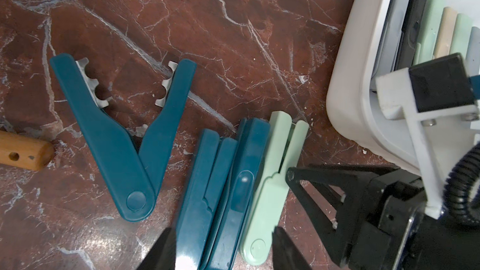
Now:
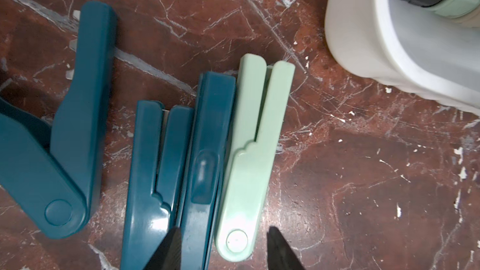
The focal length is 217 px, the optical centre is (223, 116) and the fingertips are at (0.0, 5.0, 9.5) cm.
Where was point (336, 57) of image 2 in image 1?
[332, 122]
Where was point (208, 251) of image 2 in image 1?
[235, 252]
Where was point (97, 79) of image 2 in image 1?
[181, 110]
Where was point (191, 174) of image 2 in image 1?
[233, 188]
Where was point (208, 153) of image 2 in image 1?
[248, 173]
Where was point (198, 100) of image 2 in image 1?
[241, 135]
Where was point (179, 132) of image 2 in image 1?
[227, 157]
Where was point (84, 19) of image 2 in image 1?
[179, 69]
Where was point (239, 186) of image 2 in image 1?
[264, 205]
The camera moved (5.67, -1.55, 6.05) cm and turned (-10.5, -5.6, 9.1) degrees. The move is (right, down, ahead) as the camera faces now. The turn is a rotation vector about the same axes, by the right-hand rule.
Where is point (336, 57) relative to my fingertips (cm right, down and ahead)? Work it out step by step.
Same point in image 1: (332, 122)
Lens distortion: small
With the camera's turn undone = (332, 122) rotated by (10.5, 5.6, -9.1) degrees = (359, 61)
Parallax in x = 359 − 336 = 23 px
Pixels from centre = 359 − 223 = 136 px
Depth = (focal length × move right − pixels from centre × move ahead) ÷ parallax = (217 × 5.67 − 136 × 6.05) ÷ 23 = (1230.39 − 822.8) ÷ 23 = 407.59 ÷ 23 = 17.7 cm
Right of the camera ≈ 9.2 cm
Down from the camera ≈ -4.5 cm
Offset = (right, down, depth) − fingertips = (9.2, -4.5, 17.7) − (0.0, 5.0, 9.5) = (9.2, -9.5, 8.2) cm
Between the fingers? no
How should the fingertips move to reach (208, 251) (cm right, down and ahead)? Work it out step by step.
Same point in image 1: (235, 252)
Lens distortion: small
With the camera's turn undone = (235, 252) rotated by (10.5, 5.6, -9.1) degrees = (271, 199)
Parallax in x = 271 − 208 = 63 px
Pixels from centre = 271 − 223 = 48 px
Depth = (focal length × move right − pixels from centre × move ahead) ÷ parallax = (217 × 5.67 − 48 × 6.05) ÷ 63 = (1230.39 − 290.4) ÷ 63 = 939.99 ÷ 63 = 14.9 cm
Right of the camera ≈ -1.0 cm
Down from the camera ≈ 8.7 cm
Offset = (right, down, depth) − fingertips = (-1.0, 8.7, 14.9) − (0.0, 5.0, 9.5) = (-1.0, 3.7, 5.4) cm
Between the fingers? no
